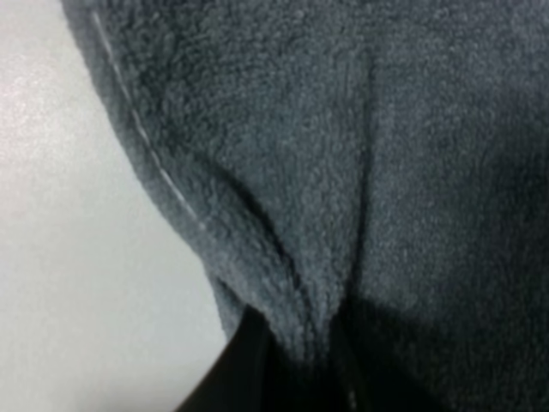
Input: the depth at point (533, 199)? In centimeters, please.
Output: Estimated at 11.7 cm.
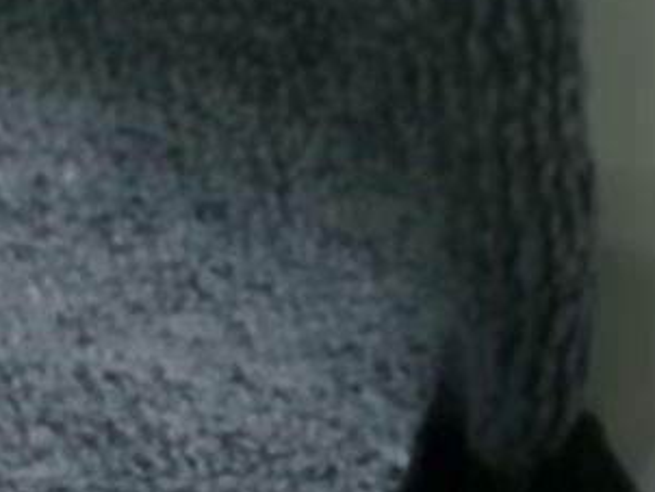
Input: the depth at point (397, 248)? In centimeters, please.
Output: Estimated at 11.1 cm.
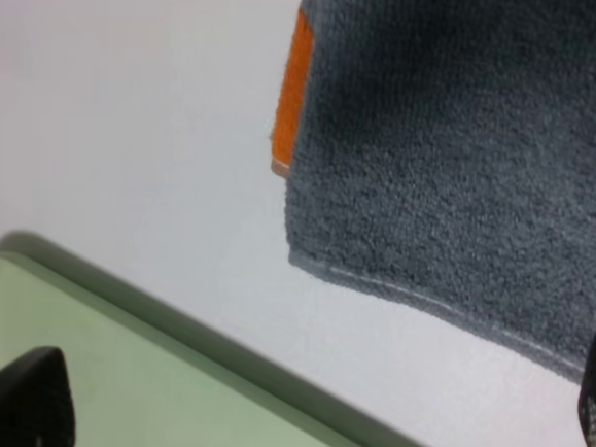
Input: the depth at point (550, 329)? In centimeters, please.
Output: Estimated at 17.8 cm.
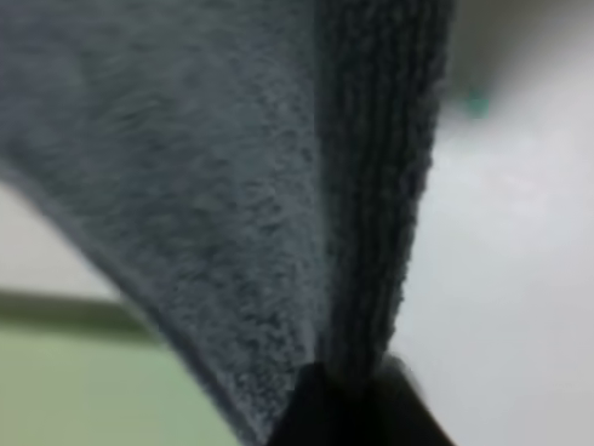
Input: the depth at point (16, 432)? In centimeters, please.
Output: Estimated at 33.8 cm.
